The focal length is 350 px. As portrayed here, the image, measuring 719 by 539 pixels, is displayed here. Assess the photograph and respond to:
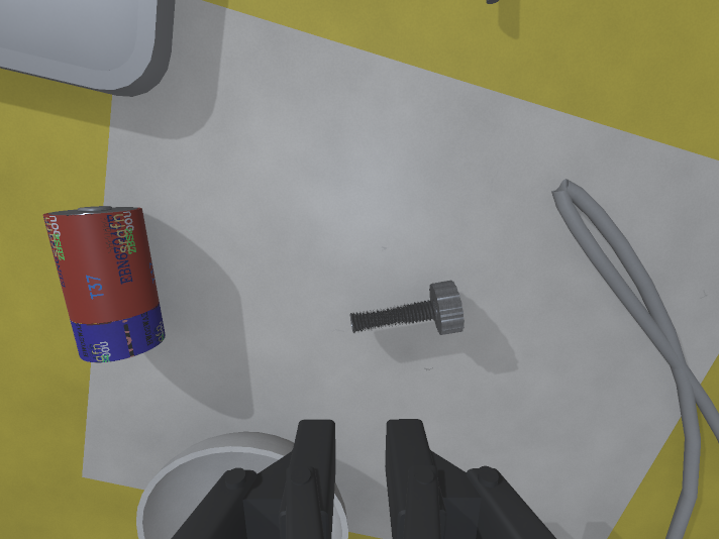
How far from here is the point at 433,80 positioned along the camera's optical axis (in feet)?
0.48

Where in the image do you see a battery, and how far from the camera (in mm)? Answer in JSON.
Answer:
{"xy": [107, 281], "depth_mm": 137}

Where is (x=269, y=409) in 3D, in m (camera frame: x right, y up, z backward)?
(-0.049, -0.076, -0.188)

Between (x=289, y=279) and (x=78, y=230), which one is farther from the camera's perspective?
(x=289, y=279)

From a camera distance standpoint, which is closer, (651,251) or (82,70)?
(82,70)

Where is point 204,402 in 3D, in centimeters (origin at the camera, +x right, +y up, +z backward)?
(-8.4, -7.1, -18.7)

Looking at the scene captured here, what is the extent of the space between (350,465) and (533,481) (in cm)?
10.7

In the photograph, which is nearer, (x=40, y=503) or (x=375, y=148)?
(x=375, y=148)

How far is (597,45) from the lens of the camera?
14.4cm

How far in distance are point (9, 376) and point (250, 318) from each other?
134 mm

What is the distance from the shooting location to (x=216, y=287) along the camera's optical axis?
170 mm

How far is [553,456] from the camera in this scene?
0.20 meters

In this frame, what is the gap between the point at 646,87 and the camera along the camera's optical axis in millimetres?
148

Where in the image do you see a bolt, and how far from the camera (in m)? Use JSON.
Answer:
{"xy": [436, 309], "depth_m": 0.156}

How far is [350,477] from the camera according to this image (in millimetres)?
201

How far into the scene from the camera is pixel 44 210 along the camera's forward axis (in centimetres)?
16.0

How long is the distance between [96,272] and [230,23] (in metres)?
0.11

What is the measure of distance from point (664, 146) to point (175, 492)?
0.955 ft

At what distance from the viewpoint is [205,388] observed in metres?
0.18
